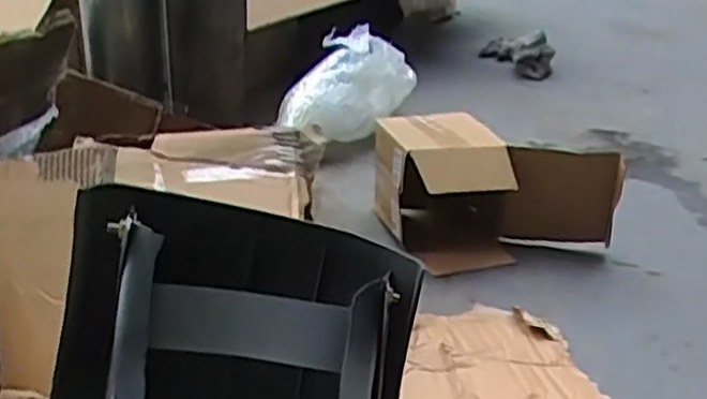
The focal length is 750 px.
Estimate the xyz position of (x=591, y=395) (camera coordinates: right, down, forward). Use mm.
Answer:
(246, 202, 770)

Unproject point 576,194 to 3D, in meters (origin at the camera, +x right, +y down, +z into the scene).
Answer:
(0.299, -0.006, 1.001)

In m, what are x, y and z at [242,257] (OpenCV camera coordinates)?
(-0.088, 0.046, 0.592)

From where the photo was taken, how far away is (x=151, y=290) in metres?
0.575

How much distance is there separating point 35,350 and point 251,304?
8.37 inches

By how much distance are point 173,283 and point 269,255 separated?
7.8 centimetres

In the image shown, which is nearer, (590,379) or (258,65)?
(590,379)

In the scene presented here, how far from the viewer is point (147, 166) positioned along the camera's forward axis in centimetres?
72.8

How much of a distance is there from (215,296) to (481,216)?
21.21 inches

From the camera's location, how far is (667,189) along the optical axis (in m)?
1.272

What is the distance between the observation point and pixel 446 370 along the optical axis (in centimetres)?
79.8

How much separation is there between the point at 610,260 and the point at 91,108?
700mm

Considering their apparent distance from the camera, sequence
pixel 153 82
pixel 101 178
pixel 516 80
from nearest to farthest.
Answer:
pixel 101 178 < pixel 153 82 < pixel 516 80

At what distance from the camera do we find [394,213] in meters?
1.020

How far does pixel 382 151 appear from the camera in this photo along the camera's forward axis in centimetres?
104.8

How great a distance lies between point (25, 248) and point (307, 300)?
0.274 meters

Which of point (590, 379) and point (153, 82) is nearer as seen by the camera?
point (590, 379)

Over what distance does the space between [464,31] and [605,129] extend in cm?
82.5

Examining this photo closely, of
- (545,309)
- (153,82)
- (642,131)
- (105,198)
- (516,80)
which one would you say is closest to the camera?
(105,198)

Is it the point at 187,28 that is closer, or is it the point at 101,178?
the point at 101,178

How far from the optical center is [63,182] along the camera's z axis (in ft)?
2.160

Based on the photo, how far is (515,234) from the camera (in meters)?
1.050

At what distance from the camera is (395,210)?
3.334ft
